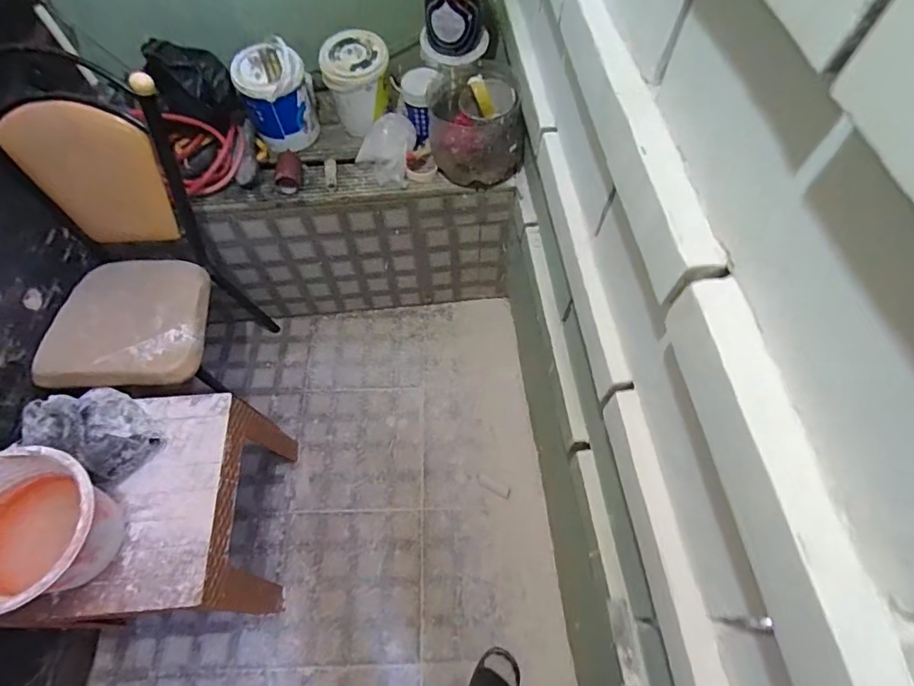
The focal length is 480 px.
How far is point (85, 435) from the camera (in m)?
0.98
